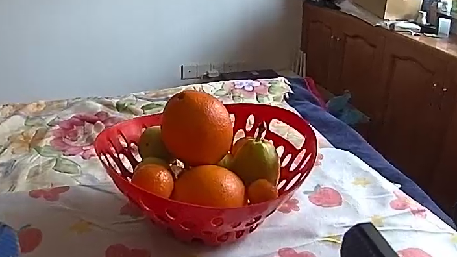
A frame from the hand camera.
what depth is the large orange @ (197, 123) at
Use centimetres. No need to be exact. 42 cm
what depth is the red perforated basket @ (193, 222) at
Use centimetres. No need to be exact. 37 cm
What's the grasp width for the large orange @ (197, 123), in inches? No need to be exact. 3 in
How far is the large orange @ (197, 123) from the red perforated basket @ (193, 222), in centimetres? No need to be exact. 11 cm
